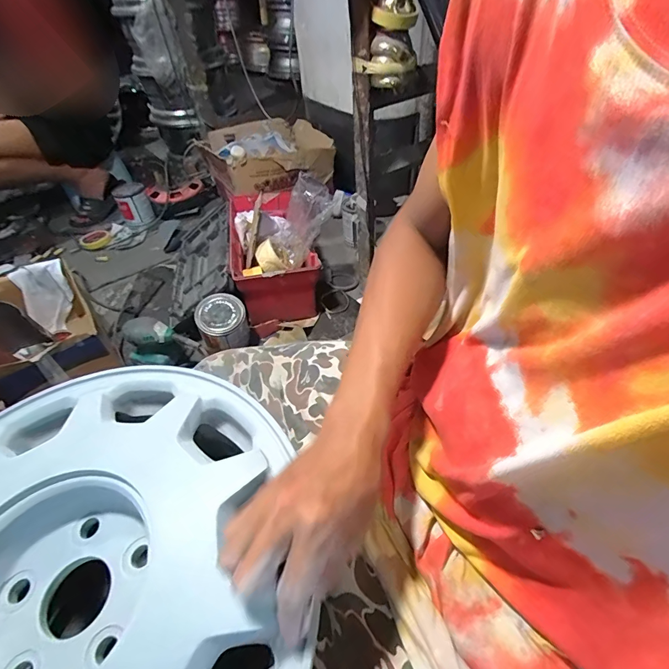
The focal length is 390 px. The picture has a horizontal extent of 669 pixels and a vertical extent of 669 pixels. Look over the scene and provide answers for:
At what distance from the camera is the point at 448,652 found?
279 mm

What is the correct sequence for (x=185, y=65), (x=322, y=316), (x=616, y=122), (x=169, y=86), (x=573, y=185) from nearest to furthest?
(x=616, y=122) < (x=573, y=185) < (x=322, y=316) < (x=185, y=65) < (x=169, y=86)

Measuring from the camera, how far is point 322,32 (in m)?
1.156

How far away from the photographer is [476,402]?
0.294m

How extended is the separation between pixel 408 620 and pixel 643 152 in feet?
1.123

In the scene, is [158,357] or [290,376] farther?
[158,357]

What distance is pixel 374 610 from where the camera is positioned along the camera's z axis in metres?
0.325

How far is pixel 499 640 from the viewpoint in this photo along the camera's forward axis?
0.280 metres

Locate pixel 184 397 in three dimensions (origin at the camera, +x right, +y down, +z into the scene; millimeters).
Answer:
(-164, 68, 422)

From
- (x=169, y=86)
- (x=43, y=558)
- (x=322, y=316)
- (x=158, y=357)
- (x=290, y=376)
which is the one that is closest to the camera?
(x=43, y=558)

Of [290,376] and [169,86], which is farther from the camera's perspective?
[169,86]

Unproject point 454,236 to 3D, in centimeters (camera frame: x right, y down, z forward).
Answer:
(10.6, -8.7, 34.2)

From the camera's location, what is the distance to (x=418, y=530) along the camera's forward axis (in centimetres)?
34.0

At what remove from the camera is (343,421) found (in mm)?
316

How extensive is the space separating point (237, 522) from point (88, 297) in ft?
3.498

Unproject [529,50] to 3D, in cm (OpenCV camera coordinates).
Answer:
(10.0, -14.6, 19.8)

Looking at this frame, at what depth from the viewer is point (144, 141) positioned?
2.082m

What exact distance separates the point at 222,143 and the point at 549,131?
1409mm

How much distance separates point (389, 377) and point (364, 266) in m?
0.737

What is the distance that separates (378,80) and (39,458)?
29.33 inches

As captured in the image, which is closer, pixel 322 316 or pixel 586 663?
pixel 586 663

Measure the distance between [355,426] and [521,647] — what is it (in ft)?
0.628

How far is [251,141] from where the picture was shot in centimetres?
141.7
